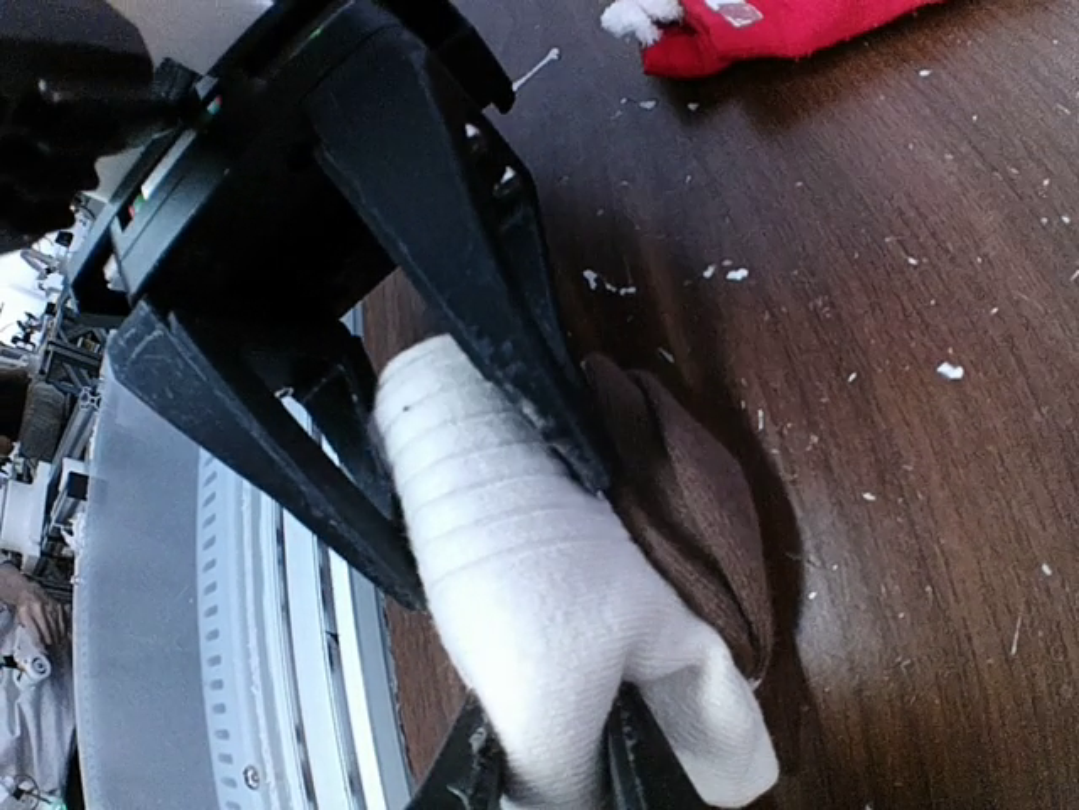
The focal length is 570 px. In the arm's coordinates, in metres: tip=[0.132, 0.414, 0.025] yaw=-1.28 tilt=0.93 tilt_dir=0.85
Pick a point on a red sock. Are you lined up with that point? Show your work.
Red sock: pixel (671, 58)
Spot straight below the gripper: (613, 691)
Offset right in the image ≈ 0.034 m
Offset up in the image ≈ 0.152 m
Image right, in the arm's axes = (cos(yaw), sin(yaw)) = (cos(-1.28), sin(-1.28)) = (0.287, -0.958)
Image up, in the arm's axes = (-sin(yaw), cos(yaw)) = (0.958, 0.287)
Move = offset right × image right + offset up × image up = 0.034 × (0.287, -0.958) + 0.152 × (0.958, 0.287) = (0.155, 0.011) m
Goal = tip + move = (0.132, 0.414) + (0.155, 0.011) = (0.287, 0.425) m
Distance to move = √(0.155² + 0.011²) = 0.155 m
Lined up (within 0.02 m)? 0.155 ≥ 0.02, so no
